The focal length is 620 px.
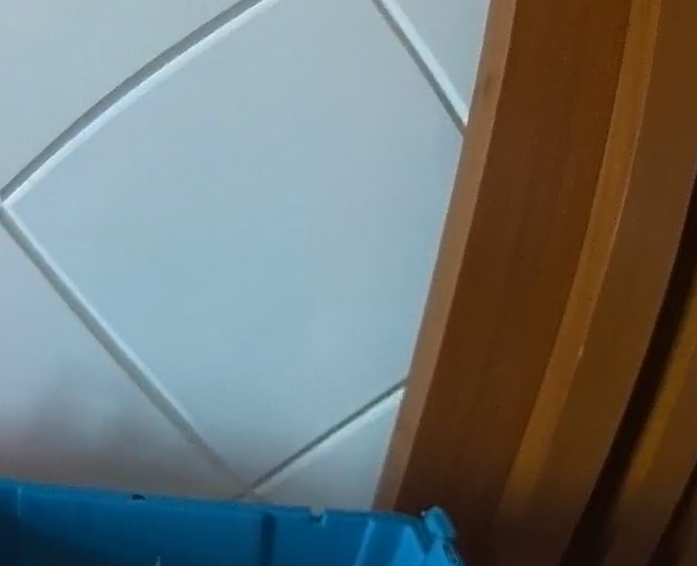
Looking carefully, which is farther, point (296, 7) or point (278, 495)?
point (278, 495)

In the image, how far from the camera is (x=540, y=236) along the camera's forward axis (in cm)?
52.8

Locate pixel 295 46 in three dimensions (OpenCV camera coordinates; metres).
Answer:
(-0.044, -0.226, 0.553)

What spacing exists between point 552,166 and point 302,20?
26.1 cm

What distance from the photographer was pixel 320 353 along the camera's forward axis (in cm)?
62.9

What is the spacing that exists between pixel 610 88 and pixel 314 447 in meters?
0.478

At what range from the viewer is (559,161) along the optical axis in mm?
515

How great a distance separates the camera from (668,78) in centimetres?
47.3

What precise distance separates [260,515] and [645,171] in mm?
420

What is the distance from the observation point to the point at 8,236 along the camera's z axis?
53.1 centimetres

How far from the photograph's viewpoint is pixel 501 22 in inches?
19.52

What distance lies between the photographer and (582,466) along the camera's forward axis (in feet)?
1.814

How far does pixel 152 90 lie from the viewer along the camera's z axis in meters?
0.534

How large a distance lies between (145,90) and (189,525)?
38.9cm

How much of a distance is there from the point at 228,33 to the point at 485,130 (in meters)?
0.245

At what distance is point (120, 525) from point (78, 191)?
1.088ft

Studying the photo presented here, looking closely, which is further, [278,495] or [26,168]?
[278,495]

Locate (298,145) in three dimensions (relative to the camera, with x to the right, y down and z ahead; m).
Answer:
(-0.045, -0.132, 0.576)

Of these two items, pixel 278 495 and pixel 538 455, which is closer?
pixel 538 455

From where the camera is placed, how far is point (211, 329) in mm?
599

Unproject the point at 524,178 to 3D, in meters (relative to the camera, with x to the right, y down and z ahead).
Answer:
(0.150, -0.094, 0.512)
